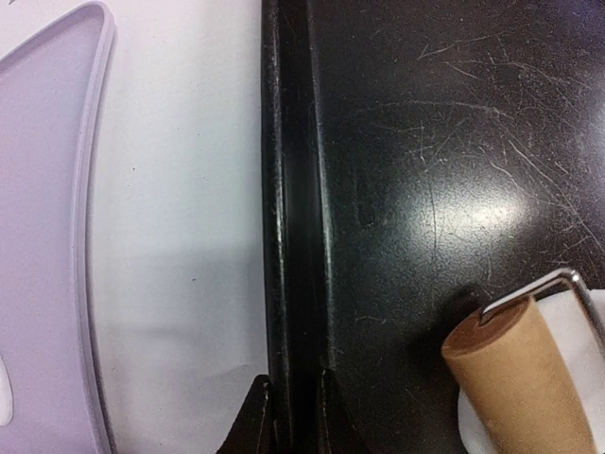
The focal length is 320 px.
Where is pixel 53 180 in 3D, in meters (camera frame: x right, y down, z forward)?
(-0.125, -0.022, 0.136)

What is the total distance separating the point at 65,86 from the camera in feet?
0.470

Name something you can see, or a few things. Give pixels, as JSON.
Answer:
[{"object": "white wrapper", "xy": [579, 317]}]

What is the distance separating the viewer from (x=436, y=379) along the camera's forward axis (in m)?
0.091

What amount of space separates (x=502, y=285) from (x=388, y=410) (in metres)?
0.057

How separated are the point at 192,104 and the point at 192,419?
5.18 inches

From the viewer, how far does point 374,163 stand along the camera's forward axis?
0.336 feet

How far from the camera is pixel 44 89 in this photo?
0.487 feet

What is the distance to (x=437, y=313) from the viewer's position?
9.4 centimetres

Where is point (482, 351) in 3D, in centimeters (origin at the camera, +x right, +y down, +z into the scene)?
(4.9, 3.4, 6.9)

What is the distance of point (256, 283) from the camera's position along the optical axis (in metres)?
0.112

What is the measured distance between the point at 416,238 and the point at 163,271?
9.5 centimetres

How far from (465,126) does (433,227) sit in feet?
0.128

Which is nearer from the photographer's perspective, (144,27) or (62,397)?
(62,397)

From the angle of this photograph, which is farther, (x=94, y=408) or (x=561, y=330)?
(x=94, y=408)

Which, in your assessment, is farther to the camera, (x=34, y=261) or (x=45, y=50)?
(x=45, y=50)

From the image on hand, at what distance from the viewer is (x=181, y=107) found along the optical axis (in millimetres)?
128

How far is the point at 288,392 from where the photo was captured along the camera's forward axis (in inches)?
3.03
